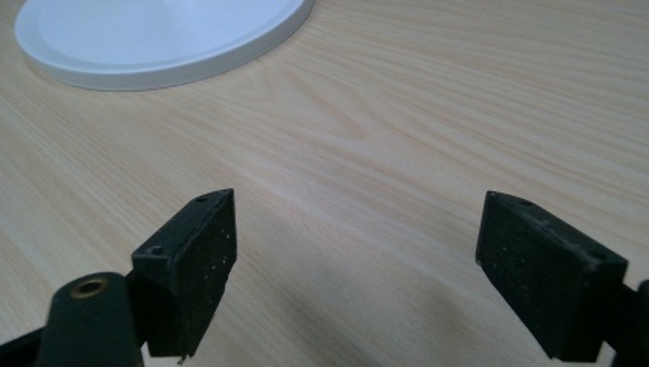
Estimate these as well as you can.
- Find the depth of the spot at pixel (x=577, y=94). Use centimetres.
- Around 17.3 cm
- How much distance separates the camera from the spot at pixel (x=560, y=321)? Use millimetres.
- Around 65 mm
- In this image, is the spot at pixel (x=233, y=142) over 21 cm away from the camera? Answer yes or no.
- No
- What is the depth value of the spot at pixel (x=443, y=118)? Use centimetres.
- Around 16.7 cm
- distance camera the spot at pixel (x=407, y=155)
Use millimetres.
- Around 155 mm
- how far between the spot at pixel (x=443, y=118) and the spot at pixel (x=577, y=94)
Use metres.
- Around 0.074 m
